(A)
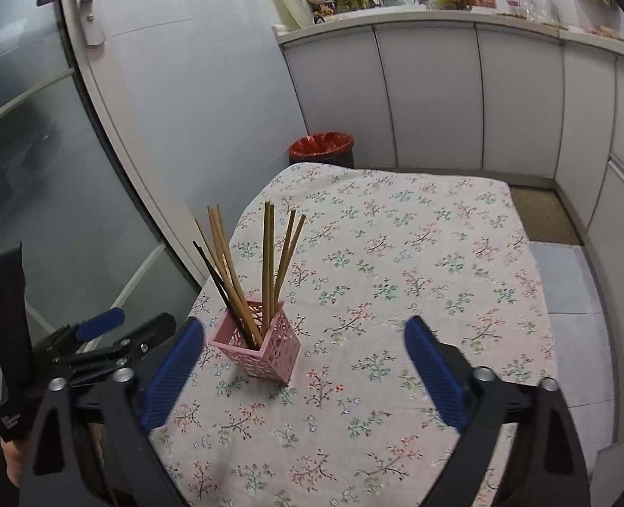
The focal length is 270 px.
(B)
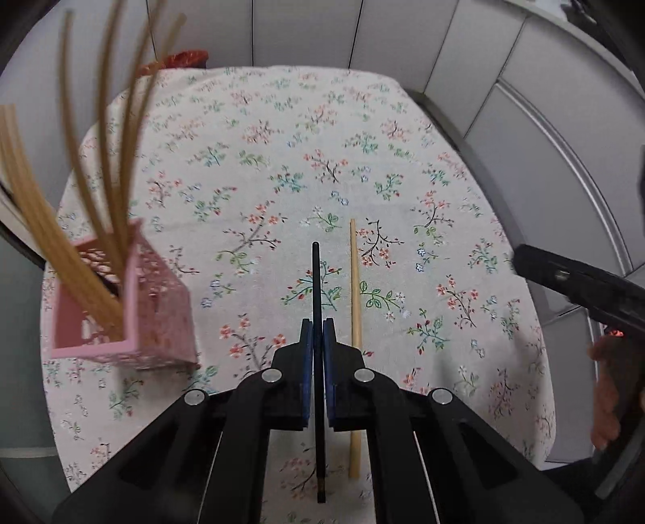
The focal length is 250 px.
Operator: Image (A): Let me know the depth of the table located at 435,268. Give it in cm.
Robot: Depth: 40.7 cm.
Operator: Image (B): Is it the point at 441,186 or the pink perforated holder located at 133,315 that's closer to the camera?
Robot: It's the pink perforated holder located at 133,315.
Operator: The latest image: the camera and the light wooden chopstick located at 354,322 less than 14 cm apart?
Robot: No.
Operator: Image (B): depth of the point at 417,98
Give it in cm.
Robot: It's roughly 95.6 cm from the lens.
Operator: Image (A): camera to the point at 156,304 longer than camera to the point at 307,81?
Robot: No.
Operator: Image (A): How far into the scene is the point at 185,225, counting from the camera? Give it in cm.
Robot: Close to 46.9 cm.
